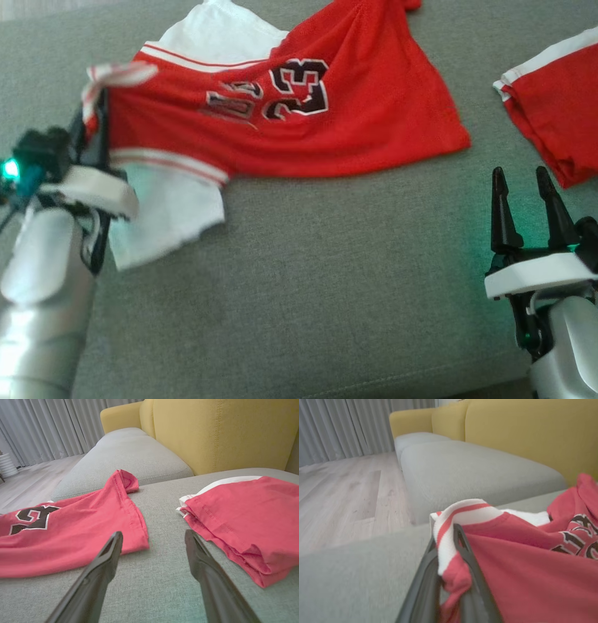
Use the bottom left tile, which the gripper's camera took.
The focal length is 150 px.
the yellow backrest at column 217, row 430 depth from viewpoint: 46.8 centimeters.
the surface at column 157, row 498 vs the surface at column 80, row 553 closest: The surface at column 80, row 553.
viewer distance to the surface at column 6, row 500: 165.1 centimeters.
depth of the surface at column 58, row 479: 199.0 centimeters.
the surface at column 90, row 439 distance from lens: 328.1 centimeters.
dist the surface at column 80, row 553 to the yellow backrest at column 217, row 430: 49.6 centimeters.
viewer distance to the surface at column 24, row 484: 207.9 centimeters.
